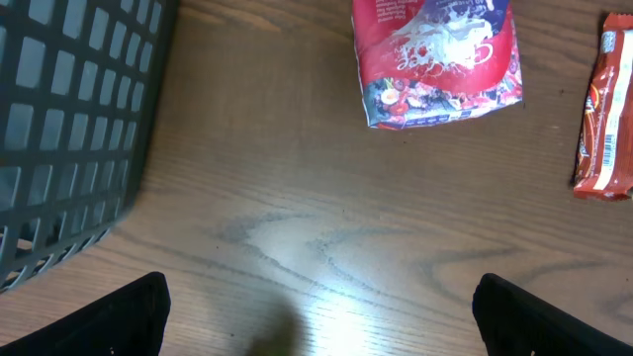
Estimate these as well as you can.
How much should the end effector move right or left, up or down, and forward or back to get to the red-and-purple glossy snack pouch located at (438, 49) in inches? Round it. Return JSON. Positive means right and down and forward.
Answer:
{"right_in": 4, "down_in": -2, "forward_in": 8}
What is the separation between the fingertips and the orange-red packet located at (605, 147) in inches? Round it. Return JSON.
Answer:
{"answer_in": 14}
